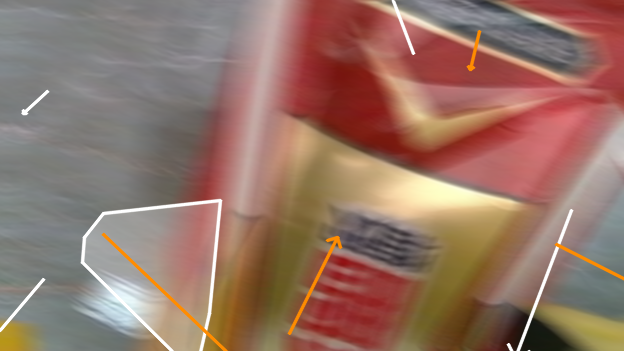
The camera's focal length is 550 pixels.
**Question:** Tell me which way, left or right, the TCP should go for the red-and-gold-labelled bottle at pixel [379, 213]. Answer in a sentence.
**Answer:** To center on the red-and-gold-labelled bottle at pixel [379, 213], the arm must translate right.

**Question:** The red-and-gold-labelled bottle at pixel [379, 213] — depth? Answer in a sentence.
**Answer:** The camera sees the red-and-gold-labelled bottle at pixel [379, 213] at a depth of 3.0 inches.

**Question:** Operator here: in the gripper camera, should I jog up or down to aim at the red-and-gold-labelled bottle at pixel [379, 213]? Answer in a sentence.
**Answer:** The gripper, to aim squarely at the red-and-gold-labelled bottle at pixel [379, 213], must move in the image up.

